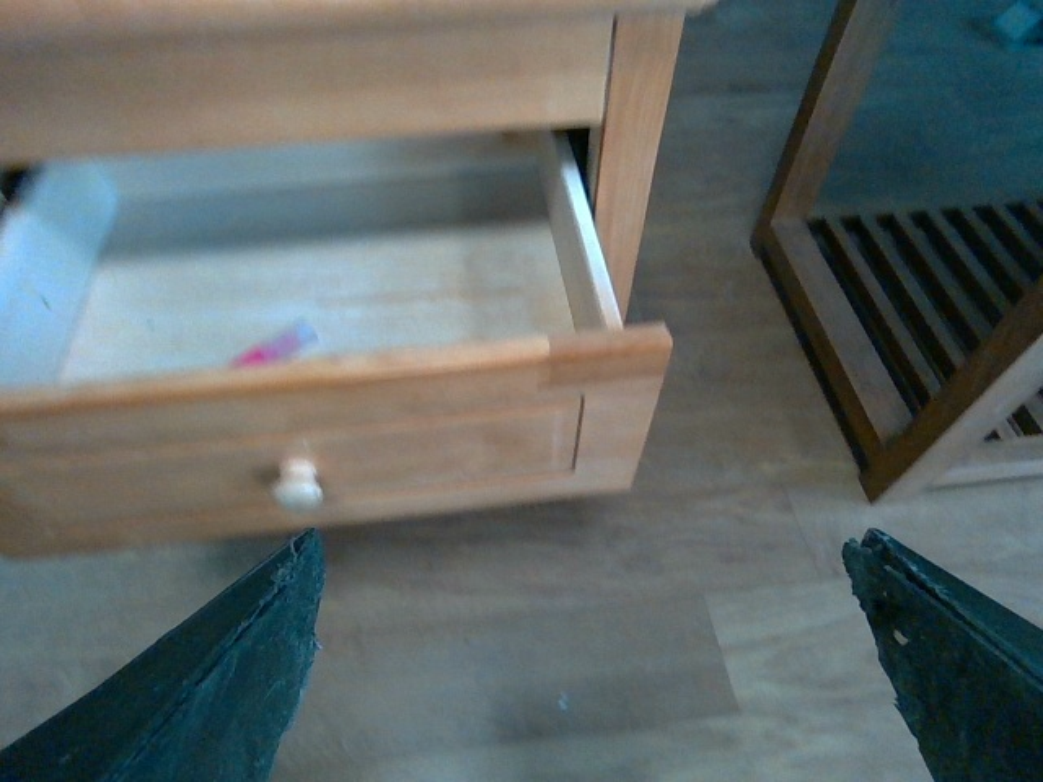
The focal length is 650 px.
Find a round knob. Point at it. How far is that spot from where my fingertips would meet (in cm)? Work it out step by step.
Where the fingertips would meet: at (573, 544), depth ≈ 10.0 cm
Round knob: at (299, 492), depth ≈ 33.7 cm
Ahead = object depth - fingertip depth = 33.7 - 10.0 = 23.7 cm
Right of the fingertips ≈ -12.4 cm
Down from the fingertips ≈ 2.6 cm
Distance = √(ahead² + right² + down²) = √(23.7² + (-12.4)² + 2.6²) = 26.9 cm
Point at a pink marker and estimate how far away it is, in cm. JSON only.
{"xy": [287, 342], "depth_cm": 39.1}
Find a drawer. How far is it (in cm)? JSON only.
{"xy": [473, 375], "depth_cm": 30.0}
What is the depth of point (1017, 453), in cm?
63.3
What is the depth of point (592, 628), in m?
0.586
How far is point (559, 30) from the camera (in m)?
0.329
